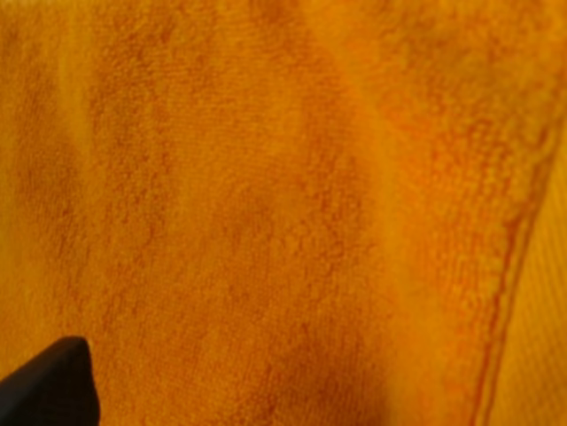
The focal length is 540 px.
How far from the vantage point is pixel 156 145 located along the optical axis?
0.168m

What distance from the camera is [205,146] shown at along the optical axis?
0.156m

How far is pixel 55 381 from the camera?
0.352 ft

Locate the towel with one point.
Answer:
(266,222)

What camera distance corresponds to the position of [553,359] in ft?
0.351

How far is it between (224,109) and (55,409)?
0.085 m

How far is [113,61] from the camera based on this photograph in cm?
17.3

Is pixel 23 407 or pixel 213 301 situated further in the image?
pixel 213 301

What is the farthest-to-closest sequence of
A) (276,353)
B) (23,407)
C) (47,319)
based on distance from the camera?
(47,319) > (276,353) > (23,407)

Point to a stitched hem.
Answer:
(507,265)

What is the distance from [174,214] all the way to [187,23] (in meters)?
0.056

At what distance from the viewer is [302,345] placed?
5.68 inches

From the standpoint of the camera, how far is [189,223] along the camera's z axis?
0.164m

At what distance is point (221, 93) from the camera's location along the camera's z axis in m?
0.150

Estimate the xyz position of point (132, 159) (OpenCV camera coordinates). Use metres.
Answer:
(-0.050, -0.018, 0.175)

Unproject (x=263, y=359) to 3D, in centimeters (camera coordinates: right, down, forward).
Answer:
(-0.6, 4.1, 15.3)

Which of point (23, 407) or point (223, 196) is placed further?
point (223, 196)

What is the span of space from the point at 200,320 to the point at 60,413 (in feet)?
0.196

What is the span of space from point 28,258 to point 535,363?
0.184 m
